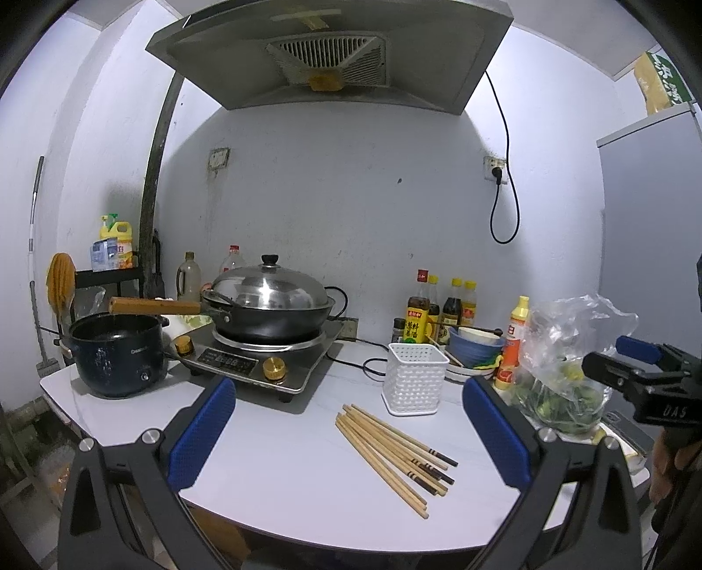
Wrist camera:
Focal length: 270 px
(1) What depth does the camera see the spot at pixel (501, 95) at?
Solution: approximately 68.0 cm
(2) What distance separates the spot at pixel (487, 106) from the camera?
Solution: approximately 70.2 cm
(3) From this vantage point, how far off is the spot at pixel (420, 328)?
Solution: approximately 73.5 cm
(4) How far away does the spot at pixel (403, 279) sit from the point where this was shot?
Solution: approximately 85.0 cm
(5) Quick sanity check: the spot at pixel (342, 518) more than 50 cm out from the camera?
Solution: no
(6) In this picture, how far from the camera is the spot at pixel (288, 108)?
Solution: approximately 80.3 cm
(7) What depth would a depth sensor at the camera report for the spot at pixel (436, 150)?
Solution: approximately 76.5 cm
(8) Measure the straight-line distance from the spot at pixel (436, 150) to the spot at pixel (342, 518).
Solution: approximately 96.8 cm
